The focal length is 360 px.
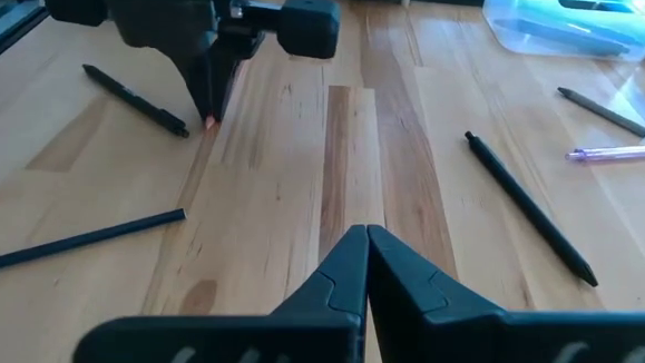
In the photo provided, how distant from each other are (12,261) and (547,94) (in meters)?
0.458

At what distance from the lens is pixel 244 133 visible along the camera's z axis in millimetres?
298

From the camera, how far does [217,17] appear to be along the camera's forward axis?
0.739ft

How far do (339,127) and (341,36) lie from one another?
16.2cm

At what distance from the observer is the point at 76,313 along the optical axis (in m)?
0.197

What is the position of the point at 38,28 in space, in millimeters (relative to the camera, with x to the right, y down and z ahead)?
(-300, -162, 386)

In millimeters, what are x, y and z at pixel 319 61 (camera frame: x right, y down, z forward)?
(-3, -125, 376)

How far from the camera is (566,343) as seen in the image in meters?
0.035

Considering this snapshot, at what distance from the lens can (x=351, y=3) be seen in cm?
47.2

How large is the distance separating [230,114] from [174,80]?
74mm

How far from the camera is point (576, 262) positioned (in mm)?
227

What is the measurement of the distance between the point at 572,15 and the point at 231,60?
1.181 feet

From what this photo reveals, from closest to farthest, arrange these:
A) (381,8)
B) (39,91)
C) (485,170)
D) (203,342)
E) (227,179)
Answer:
(203,342), (227,179), (485,170), (39,91), (381,8)

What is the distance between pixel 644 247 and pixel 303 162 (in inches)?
9.87

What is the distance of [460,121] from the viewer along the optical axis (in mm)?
324

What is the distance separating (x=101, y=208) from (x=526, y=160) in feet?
1.057

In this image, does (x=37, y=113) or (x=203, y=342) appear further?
(x=37, y=113)

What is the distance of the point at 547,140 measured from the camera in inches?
12.32

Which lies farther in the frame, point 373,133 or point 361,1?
point 361,1

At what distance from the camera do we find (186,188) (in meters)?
0.257

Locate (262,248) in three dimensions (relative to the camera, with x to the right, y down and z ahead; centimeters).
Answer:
(-3.8, 4.2, 22.9)

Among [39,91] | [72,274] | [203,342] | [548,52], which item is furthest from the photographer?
[548,52]

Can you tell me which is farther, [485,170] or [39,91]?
[39,91]
